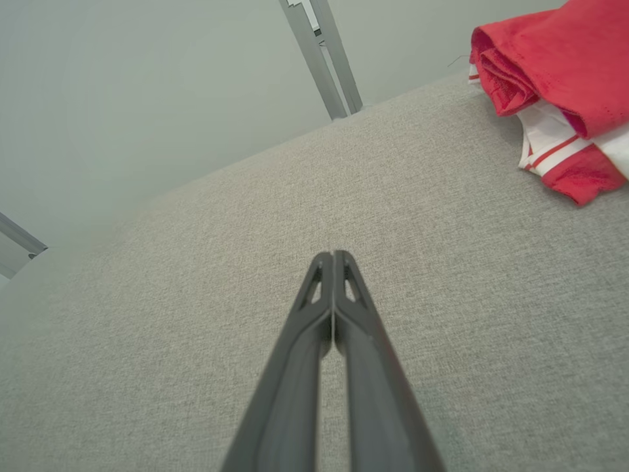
Tell which is farther away: pixel [387, 41] or the garment near [610, 78].
=> pixel [387, 41]
In this picture, how far from the camera is pixel [400, 111]?
=> roughly 352 mm
Is pixel [38, 393] at a shallower depth than pixel [457, 200]? Write 1 for yes and 0 for no.
=> 0
Is pixel [287, 102] more in the foreground than pixel [128, 318]? Write 1 for yes and 0 for no.
=> 0
From where this photo was taken, how far away is pixel [579, 33]?
=> roughly 196 mm
I'm wondering how far pixel [579, 33] is from the garment near [610, 78].
=> roughly 48 mm
